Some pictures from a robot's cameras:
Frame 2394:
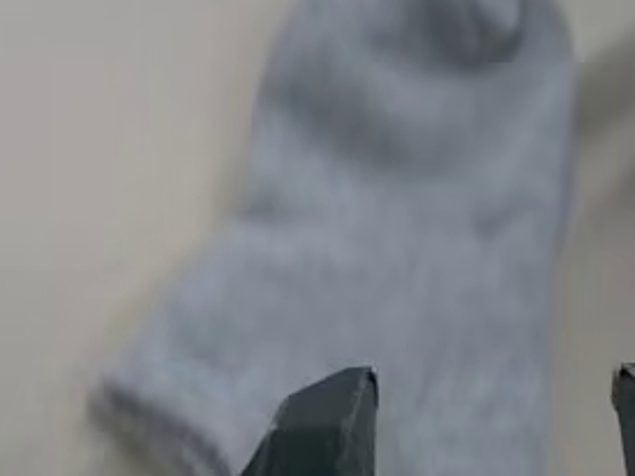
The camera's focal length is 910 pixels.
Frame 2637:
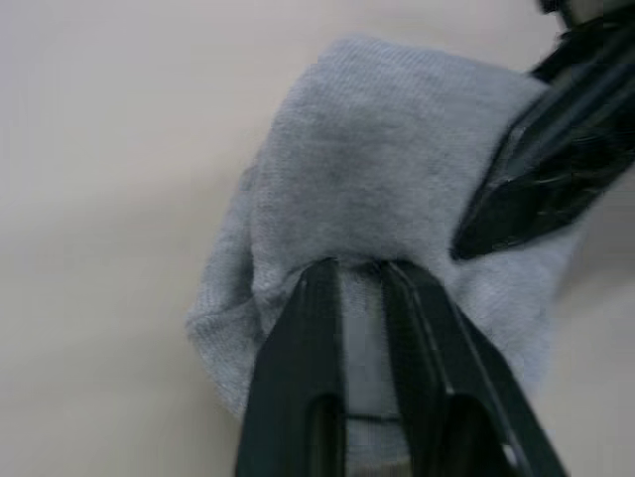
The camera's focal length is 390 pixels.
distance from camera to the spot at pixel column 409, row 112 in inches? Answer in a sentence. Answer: The spot at pixel column 409, row 112 sits about 3.3 inches away.
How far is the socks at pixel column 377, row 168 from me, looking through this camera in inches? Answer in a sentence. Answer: It's 3.3 inches away.
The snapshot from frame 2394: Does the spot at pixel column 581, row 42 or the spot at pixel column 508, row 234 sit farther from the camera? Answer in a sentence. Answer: The farther one is the spot at pixel column 581, row 42.
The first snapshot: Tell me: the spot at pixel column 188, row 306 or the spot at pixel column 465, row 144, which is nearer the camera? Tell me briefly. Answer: The spot at pixel column 188, row 306.
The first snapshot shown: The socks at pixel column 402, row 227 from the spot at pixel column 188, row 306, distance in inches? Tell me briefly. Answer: 2.4 inches or so.
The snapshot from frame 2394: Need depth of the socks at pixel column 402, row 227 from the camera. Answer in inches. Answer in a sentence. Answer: That's 9.3 inches.
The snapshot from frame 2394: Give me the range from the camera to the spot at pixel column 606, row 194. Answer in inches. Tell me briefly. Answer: Looks like 10.1 inches.
